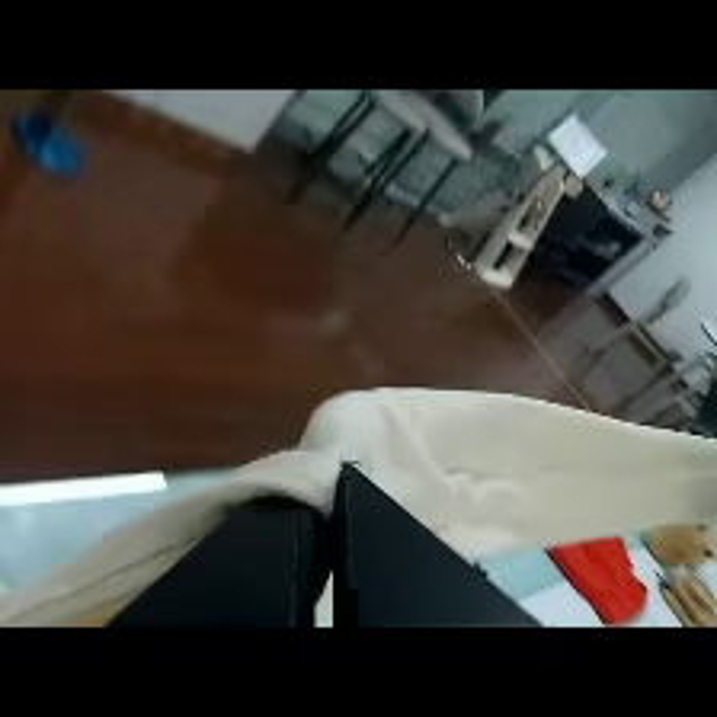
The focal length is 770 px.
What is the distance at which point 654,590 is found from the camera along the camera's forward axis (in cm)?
155.8

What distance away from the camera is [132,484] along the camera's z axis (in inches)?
30.44

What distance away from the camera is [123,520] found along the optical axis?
0.738 metres

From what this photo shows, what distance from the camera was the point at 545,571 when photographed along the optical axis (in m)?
1.294

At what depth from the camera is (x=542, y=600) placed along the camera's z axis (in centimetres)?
122.7

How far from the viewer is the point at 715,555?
1.747 metres

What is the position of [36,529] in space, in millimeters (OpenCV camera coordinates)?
(-258, 138, 667)

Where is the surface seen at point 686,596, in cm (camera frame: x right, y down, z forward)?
(72.2, 46.4, 157.5)

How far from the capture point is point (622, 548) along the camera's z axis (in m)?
1.572

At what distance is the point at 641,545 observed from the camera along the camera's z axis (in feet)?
5.469

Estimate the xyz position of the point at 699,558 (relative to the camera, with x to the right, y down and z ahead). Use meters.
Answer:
(0.817, 0.420, 1.721)

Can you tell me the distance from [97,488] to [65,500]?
40 millimetres

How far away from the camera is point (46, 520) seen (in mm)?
679
